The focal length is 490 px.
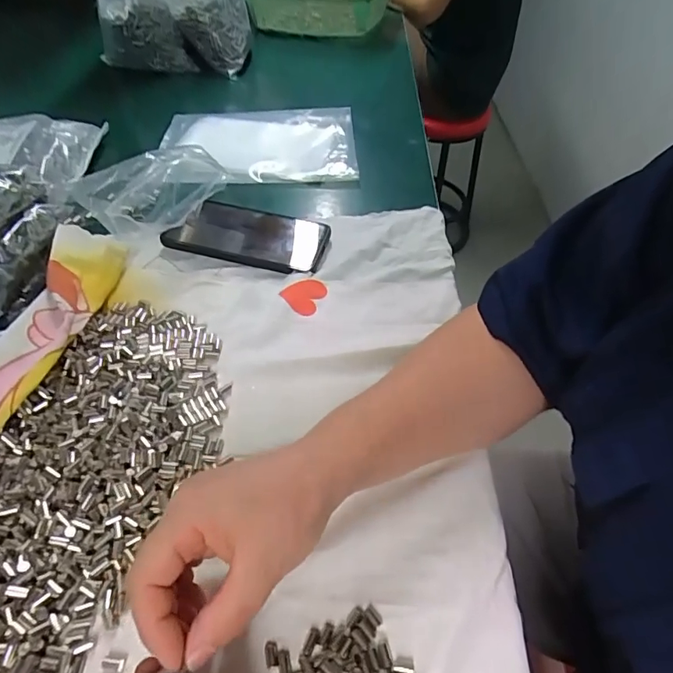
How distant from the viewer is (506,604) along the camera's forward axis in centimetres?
28.9

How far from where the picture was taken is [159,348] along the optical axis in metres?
0.410

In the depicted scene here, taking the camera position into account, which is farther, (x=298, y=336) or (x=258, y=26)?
(x=258, y=26)

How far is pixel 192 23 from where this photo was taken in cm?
77.1

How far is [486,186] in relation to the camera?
1.590m

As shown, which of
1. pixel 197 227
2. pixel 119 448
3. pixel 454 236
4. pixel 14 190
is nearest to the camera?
pixel 119 448

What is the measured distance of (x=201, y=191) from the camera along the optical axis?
1.629ft

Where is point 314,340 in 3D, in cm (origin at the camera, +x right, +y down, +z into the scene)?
(-1.9, 0.3, 42.2)

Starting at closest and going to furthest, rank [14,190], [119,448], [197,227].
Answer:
1. [119,448]
2. [14,190]
3. [197,227]

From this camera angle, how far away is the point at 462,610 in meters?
0.285

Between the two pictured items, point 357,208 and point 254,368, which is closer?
point 254,368

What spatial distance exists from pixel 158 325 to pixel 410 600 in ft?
0.963

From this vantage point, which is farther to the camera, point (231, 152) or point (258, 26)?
point (258, 26)

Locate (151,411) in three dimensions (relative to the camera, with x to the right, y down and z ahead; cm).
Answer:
(-13.7, 5.5, 36.4)

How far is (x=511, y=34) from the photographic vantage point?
127.5 cm

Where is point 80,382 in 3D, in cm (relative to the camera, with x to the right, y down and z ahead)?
(-19.3, 3.4, 37.3)

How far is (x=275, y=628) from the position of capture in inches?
11.00

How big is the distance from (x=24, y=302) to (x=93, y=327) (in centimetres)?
7.1

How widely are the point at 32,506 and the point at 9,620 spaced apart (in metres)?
0.061

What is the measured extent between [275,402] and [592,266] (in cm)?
24.2

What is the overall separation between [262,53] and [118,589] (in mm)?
936

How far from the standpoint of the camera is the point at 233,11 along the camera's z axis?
766mm

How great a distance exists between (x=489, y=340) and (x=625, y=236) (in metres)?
0.108
